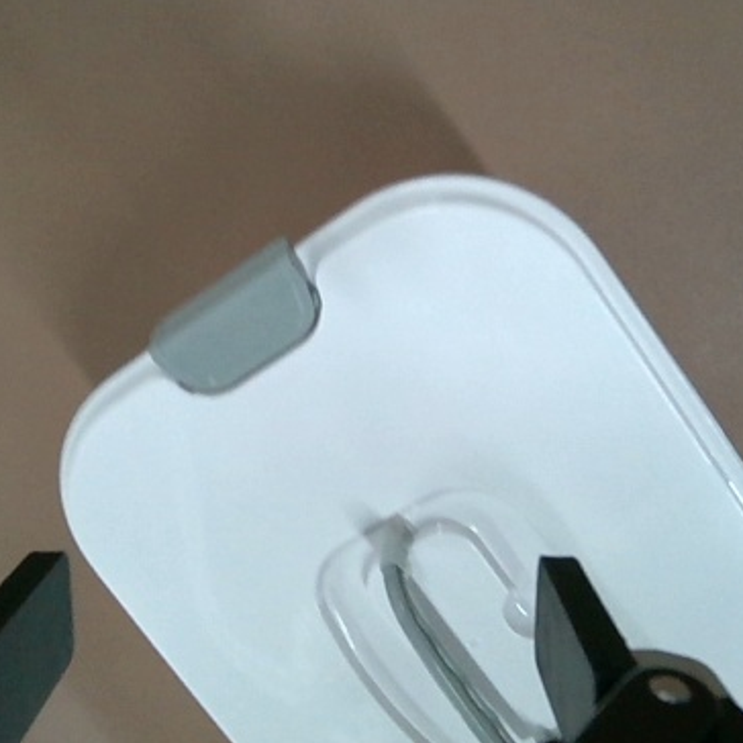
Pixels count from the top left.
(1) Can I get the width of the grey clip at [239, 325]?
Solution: About 3.5 centimetres.
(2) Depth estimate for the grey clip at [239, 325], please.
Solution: About 28.1 centimetres.
